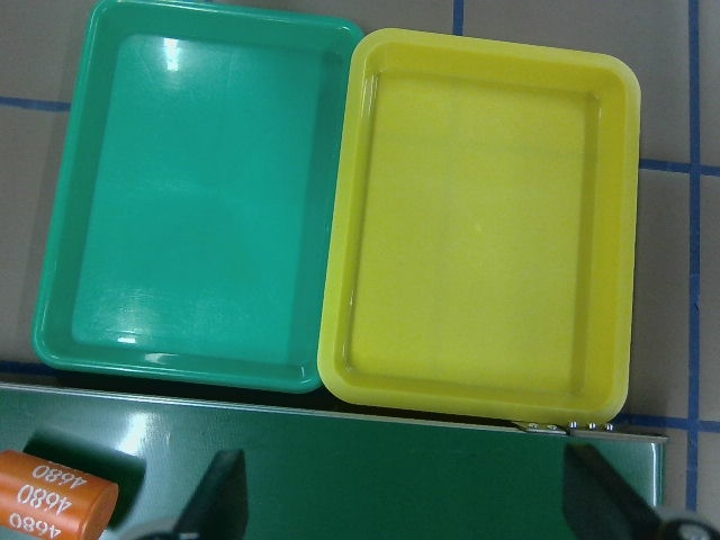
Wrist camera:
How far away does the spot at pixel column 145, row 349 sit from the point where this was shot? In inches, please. 17.9 in, roughly.
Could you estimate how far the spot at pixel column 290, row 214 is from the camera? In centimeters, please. 47.3 cm from the camera.
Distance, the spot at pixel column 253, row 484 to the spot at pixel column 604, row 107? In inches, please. ~17.6 in
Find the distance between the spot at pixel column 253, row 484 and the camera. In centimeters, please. Approximately 38.3 cm.
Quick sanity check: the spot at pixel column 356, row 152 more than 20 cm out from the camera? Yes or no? Yes
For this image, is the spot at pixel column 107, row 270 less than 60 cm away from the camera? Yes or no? Yes
